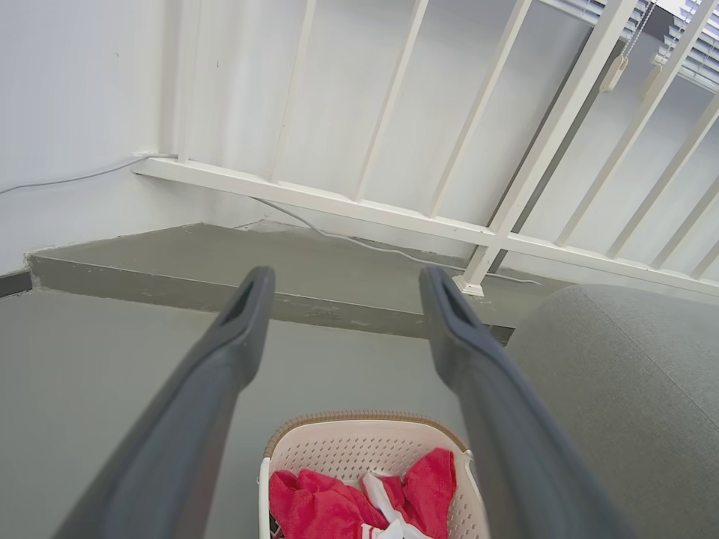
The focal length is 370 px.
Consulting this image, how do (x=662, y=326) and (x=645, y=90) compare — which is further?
(x=645, y=90)

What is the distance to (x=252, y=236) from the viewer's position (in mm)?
940

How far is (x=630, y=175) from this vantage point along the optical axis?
1.014 m

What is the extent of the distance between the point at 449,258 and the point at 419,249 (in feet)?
0.314

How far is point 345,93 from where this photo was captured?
0.928m

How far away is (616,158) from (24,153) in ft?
4.010

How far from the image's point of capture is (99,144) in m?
0.617

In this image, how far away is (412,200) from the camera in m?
1.114

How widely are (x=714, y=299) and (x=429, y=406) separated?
1.190 meters

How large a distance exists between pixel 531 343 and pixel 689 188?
2.651ft

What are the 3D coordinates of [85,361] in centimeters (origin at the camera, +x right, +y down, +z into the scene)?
(-45.8, 15.6, 57.7)

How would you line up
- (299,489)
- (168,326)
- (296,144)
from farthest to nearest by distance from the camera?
(296,144), (168,326), (299,489)

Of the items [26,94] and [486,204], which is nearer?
[26,94]

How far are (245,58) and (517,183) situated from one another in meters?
0.695

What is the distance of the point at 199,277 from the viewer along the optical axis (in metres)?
0.731

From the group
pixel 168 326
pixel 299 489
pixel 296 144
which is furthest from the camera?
pixel 296 144

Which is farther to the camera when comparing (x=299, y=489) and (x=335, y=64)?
(x=335, y=64)

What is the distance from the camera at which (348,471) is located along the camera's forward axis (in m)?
0.540

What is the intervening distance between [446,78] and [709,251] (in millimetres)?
1031

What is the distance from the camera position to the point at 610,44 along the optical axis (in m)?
0.755

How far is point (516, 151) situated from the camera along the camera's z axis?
1.079 m

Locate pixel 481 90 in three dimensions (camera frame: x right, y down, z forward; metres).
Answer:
(0.255, -0.376, 0.767)

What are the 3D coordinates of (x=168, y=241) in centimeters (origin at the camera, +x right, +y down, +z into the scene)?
(-43.5, -6.4, 80.5)
